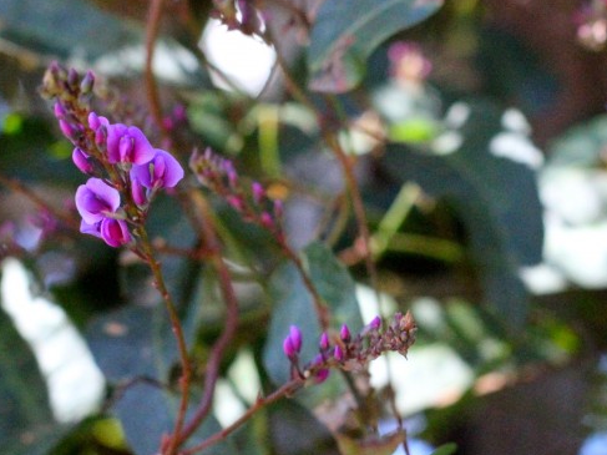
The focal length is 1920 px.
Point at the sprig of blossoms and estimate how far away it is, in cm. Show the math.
Position in the image: (109, 161)
Edge pixels: (56, 66), (142, 228)
Size in the image = sqrt((142 - 56)^2 + (228 - 66)^2) = 183 px
True size ≈ 5.0 cm
Distance from the camera = focal length * true size / size in the image = 1920 * 5.0 / 183 = 52.5 cm
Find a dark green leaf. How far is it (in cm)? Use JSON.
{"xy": [388, 9], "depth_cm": 63.5}
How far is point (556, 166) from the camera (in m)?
0.88
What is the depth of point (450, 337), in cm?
85.3
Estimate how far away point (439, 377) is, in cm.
83.1
